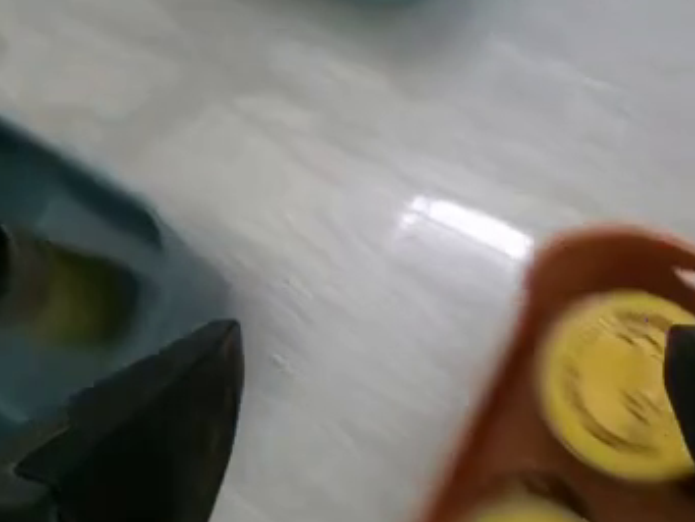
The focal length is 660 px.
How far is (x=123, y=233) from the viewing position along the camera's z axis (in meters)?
0.351

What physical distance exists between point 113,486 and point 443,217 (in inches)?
10.01

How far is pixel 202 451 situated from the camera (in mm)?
91

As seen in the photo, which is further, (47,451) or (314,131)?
(314,131)

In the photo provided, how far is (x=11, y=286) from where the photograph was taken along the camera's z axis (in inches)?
10.04

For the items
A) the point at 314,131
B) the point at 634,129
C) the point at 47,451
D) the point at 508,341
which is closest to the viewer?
the point at 47,451

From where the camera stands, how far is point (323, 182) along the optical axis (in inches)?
12.99

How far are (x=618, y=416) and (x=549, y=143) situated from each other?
0.540 feet

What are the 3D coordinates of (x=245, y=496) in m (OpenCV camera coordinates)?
(-0.046, 0.108, 0.310)

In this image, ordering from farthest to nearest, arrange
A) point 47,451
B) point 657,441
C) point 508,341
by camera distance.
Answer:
point 508,341, point 657,441, point 47,451

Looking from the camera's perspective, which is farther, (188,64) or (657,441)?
(188,64)

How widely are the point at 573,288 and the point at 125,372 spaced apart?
0.186 m

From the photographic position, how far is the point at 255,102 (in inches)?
13.75

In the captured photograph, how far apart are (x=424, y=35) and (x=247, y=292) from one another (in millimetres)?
157

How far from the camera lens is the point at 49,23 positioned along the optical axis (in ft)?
1.299

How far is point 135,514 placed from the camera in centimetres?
7.4

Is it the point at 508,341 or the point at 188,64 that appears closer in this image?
the point at 508,341

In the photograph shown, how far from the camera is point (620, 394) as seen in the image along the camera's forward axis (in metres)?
0.173

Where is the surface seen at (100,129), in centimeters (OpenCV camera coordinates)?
(-13.5, -7.3, 37.2)

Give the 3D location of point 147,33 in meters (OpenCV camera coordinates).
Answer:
(-0.112, -0.129, 0.377)

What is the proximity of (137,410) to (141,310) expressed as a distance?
272mm

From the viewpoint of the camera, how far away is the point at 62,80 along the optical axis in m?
0.385

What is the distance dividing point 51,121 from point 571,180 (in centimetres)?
28.6
